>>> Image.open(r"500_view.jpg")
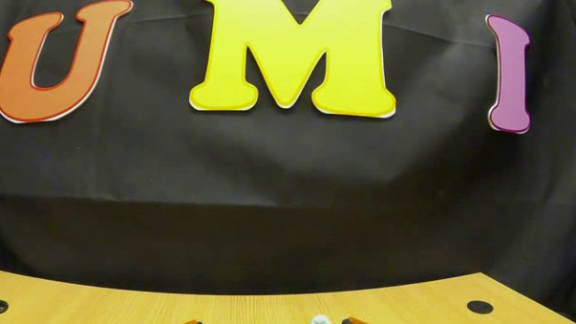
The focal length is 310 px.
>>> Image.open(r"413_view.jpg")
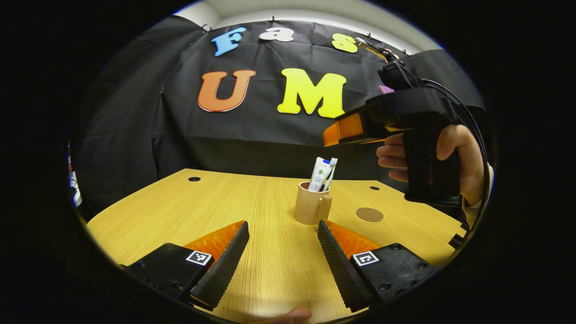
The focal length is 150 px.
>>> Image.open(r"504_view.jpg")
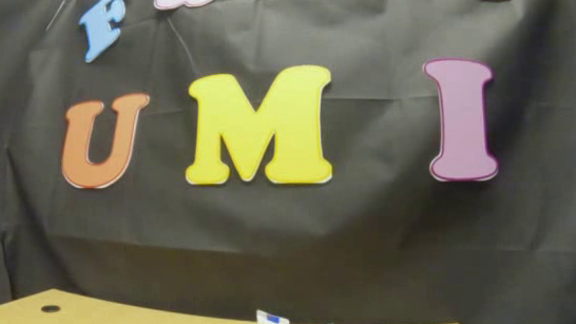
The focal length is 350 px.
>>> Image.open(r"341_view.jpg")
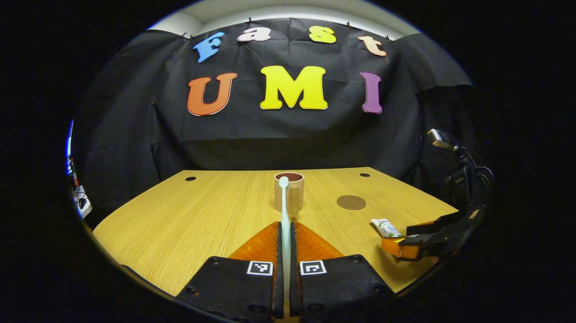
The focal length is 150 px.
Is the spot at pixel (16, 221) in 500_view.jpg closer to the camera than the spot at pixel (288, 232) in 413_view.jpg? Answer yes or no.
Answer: No
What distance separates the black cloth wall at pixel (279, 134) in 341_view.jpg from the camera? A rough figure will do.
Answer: Roughly 672 millimetres
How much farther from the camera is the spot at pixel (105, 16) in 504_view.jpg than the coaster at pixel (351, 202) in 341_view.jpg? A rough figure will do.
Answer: 668 millimetres
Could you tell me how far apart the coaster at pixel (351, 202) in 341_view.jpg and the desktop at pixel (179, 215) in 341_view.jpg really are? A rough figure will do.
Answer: Roughly 480 millimetres
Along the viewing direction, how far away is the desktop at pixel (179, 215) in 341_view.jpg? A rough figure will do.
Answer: Roughly 277 millimetres
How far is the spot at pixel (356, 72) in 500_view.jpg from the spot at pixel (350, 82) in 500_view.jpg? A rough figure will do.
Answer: Roughly 24 millimetres
